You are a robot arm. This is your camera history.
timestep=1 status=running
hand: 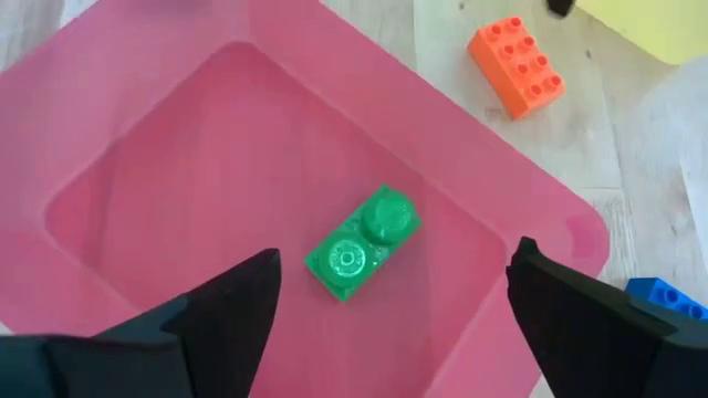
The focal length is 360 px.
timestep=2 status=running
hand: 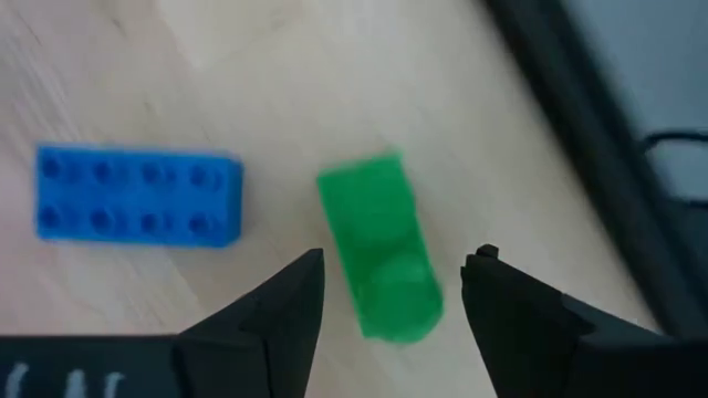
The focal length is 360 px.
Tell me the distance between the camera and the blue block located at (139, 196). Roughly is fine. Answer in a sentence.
From the lens, the blue block located at (139, 196) is about 118 millimetres away.
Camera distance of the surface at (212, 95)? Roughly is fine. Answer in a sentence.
Measured from the camera, the surface at (212, 95) is 139 millimetres away.
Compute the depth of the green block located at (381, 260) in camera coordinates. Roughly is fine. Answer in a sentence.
The distance between the lens and the green block located at (381, 260) is 134 millimetres.
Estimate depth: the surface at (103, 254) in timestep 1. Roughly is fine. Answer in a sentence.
Seen from the camera, the surface at (103, 254) in timestep 1 lies at a depth of 197 millimetres.
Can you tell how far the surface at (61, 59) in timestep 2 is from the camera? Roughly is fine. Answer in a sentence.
Along the camera's viewing axis, the surface at (61, 59) in timestep 2 is 136 millimetres out.
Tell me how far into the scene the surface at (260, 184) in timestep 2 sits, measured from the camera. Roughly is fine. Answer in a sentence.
The surface at (260, 184) in timestep 2 lies at roughly 141 millimetres from the camera.
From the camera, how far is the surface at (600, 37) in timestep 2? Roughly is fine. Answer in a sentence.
The surface at (600, 37) in timestep 2 is at a depth of 132 millimetres.
